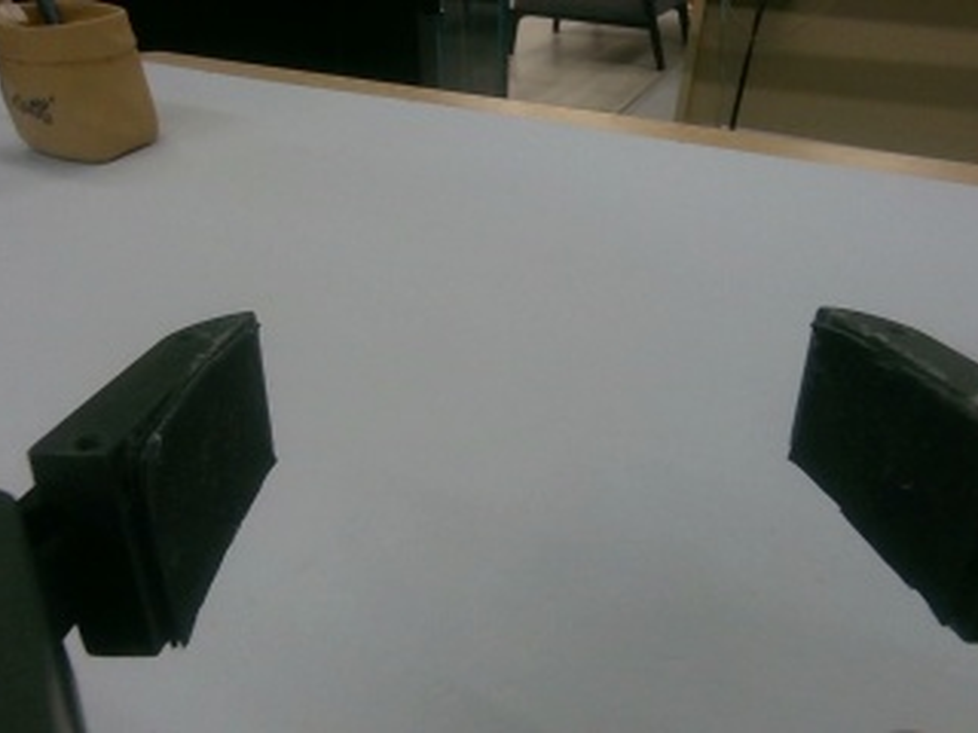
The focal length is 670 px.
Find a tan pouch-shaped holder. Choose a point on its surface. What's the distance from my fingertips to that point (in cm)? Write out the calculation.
Where the fingertips would meet: at (537, 417), depth: about 11.2 cm
Tan pouch-shaped holder: at (74, 74), depth: about 37.3 cm
Ahead = object depth - fingertip depth = 37.3 - 11.2 = 26.1 cm
Right of the fingertips: about -24.1 cm
Down from the fingertips: about -17.5 cm
Distance = sqrt(ahead^2 + right^2 + down^2) = sqrt(26.1^2 + (-24.1)^2 + (-17.5)^2) = 39.6 cm
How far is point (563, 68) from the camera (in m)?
3.206
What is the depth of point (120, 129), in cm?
40.2
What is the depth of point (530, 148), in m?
0.419
